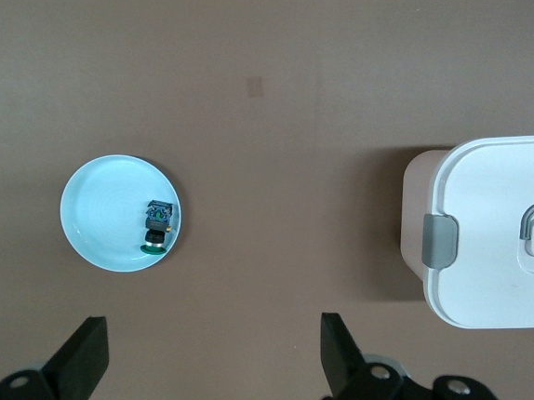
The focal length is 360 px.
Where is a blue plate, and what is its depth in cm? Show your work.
Location: (98, 209)
Edge pixels: (60, 213), (180, 213)
Span in pixels = 180 - 60 = 120 px
Actual span ≈ 18.6 cm
Distance = focal length * actual span / span in pixels = 360 * 18.6 / 120 = 55.8 cm
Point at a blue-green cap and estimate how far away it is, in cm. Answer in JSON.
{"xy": [153, 249], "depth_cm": 55.0}
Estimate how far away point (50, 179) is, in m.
0.562
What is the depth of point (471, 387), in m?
0.093
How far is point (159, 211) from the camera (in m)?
0.541
